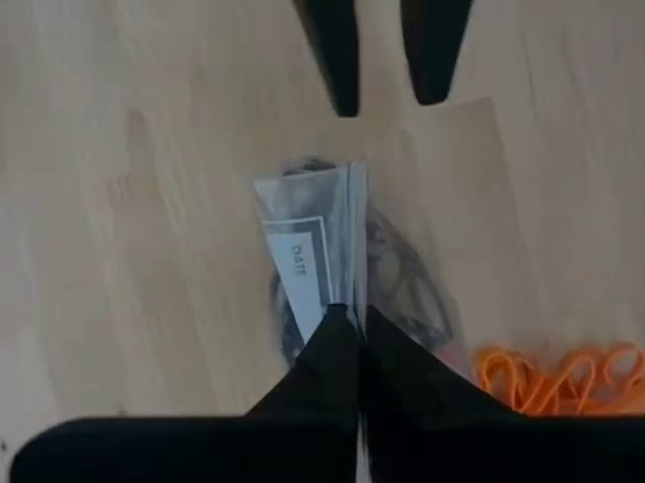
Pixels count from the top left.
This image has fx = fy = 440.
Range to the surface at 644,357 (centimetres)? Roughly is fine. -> 21 centimeters.
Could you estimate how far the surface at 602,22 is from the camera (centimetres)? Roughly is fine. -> 21 centimeters.
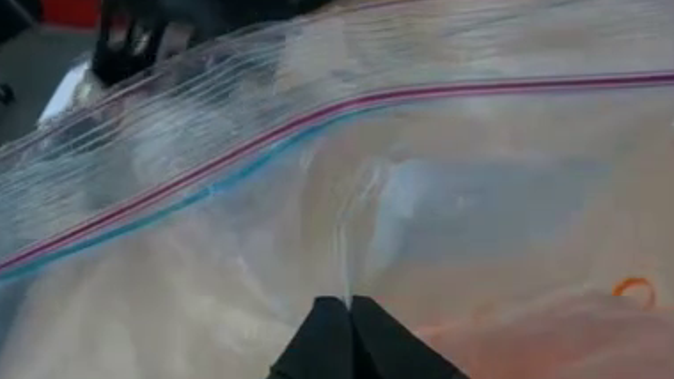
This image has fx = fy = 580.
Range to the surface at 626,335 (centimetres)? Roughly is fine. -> 23 centimeters.
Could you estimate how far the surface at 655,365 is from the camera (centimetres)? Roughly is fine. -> 22 centimeters.
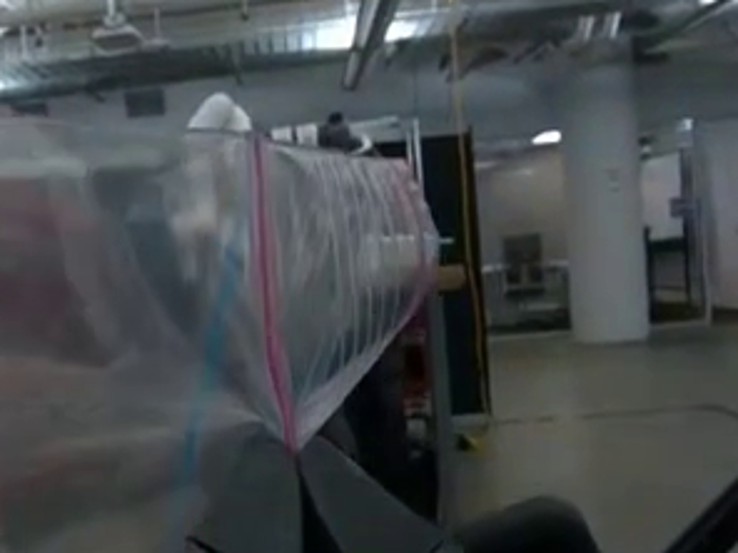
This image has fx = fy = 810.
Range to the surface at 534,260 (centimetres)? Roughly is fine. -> 570 centimeters.
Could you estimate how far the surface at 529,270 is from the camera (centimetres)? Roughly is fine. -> 571 centimeters.
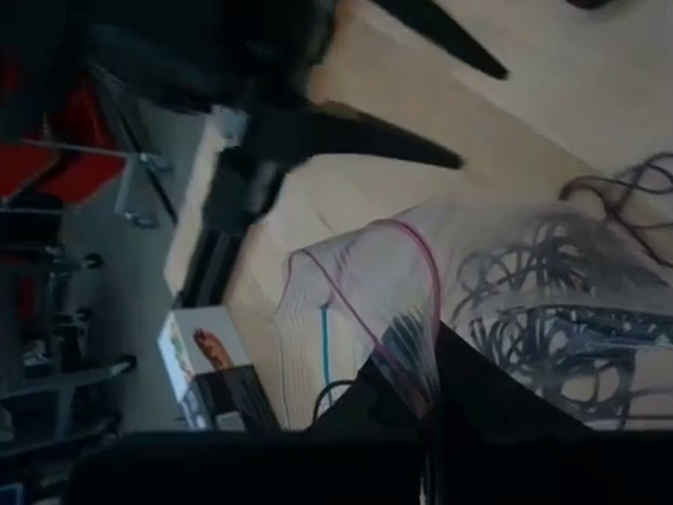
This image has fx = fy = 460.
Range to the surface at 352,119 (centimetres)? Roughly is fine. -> 19 centimeters.
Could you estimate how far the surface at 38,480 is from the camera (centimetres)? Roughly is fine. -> 340 centimeters.
